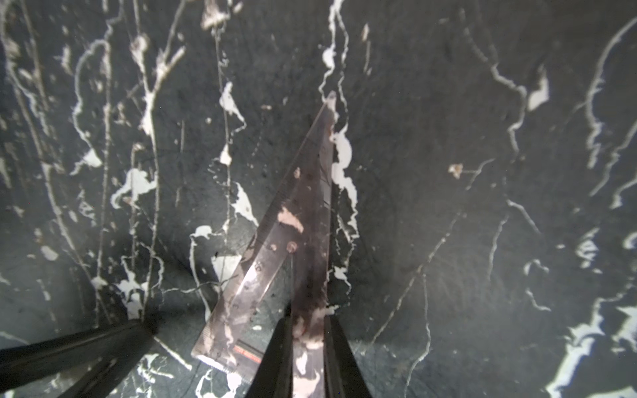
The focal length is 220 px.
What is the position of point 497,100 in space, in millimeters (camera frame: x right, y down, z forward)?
(52, -26, 61)

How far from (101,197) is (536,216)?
0.142 metres

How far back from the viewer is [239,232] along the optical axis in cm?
7.6

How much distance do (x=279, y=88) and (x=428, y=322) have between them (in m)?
0.089

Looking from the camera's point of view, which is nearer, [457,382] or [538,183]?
[538,183]

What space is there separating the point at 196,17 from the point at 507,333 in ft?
0.455

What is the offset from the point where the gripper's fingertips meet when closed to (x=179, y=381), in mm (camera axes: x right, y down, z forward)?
(-61, 21, 1)

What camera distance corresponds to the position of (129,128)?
2.72 inches

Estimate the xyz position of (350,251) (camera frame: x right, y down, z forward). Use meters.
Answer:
(0.014, 0.015, 0.075)

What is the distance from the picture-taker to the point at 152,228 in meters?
0.078

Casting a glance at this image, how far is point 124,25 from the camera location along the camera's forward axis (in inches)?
2.41

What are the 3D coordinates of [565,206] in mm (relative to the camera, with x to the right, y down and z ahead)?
(78, 1, 68)

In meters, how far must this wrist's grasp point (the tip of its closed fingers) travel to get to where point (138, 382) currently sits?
0.083

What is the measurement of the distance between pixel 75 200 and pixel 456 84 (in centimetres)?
12.5

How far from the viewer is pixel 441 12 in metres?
0.056

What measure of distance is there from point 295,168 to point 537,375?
118 mm

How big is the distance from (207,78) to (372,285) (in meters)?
0.080

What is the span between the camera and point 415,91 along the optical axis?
62 millimetres

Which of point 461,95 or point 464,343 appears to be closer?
point 461,95

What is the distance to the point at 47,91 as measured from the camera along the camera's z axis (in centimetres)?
6.7

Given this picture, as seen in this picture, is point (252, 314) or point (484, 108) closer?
point (484, 108)

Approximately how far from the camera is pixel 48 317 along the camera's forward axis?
9.1 centimetres

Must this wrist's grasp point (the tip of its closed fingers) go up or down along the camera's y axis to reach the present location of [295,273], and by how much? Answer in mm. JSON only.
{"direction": "up", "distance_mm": 28}

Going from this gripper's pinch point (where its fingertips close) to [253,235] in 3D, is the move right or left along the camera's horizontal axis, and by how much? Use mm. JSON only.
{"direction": "left", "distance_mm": 24}

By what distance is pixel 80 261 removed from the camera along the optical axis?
8.3cm
